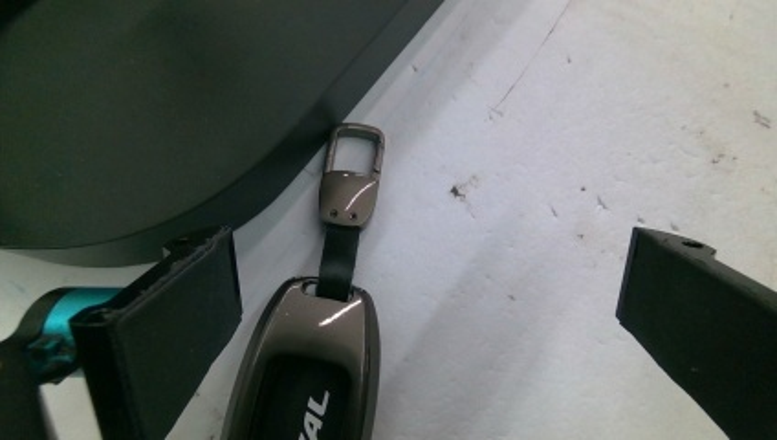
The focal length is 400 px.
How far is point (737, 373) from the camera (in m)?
0.065
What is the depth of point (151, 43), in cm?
16.0
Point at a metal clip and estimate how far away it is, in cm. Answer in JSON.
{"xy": [349, 187], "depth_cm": 14.2}
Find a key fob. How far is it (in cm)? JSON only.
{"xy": [306, 385], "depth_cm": 11.7}
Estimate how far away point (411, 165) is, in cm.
15.5
